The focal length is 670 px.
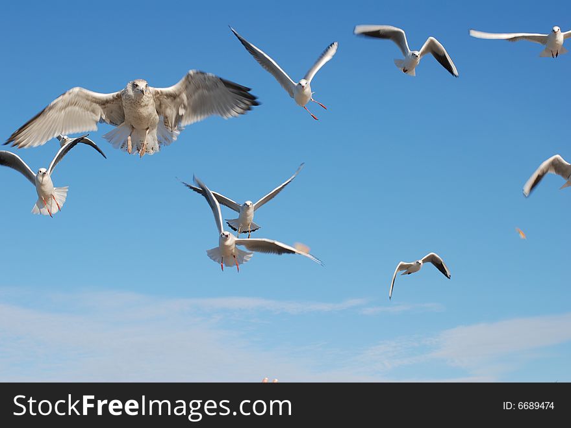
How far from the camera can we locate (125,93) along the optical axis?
10.1 m

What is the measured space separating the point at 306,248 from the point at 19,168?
5.27 meters

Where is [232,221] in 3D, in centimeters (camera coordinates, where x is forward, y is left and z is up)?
(1210, 96, -14)

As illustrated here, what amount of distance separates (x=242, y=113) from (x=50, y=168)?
3176mm

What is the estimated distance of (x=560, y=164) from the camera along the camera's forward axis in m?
12.3

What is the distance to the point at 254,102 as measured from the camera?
10508 mm

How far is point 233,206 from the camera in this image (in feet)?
40.6

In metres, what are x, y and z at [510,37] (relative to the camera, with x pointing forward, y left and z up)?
(12.10, -4.04, 3.17)

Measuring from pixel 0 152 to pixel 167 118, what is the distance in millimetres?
2733

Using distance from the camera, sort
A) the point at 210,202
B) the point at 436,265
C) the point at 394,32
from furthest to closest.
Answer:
1. the point at 436,265
2. the point at 394,32
3. the point at 210,202

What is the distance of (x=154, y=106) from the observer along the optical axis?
1028cm

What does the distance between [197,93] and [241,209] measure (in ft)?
8.02

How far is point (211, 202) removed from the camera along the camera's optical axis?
31.6ft

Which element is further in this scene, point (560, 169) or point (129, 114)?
point (560, 169)

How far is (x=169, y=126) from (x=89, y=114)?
49.1 inches

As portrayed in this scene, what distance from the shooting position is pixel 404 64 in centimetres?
1207

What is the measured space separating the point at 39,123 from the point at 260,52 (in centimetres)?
353

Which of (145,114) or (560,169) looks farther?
(560,169)

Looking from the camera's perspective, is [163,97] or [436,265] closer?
[163,97]

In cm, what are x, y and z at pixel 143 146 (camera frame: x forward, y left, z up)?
(1044, 219, 105)

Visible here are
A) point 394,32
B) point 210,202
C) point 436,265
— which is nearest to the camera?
point 210,202

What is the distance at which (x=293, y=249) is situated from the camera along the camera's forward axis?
8352 millimetres

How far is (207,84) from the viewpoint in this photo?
10.3 metres
